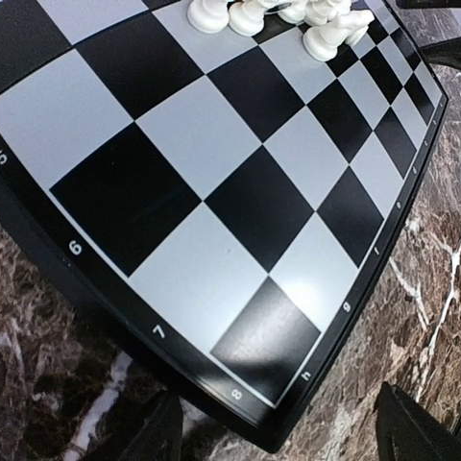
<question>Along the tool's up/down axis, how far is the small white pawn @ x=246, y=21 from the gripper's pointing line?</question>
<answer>12.2 centimetres up.</answer>
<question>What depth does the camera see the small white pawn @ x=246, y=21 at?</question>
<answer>12.8 centimetres.</answer>
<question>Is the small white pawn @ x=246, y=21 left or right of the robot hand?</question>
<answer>Left.</answer>
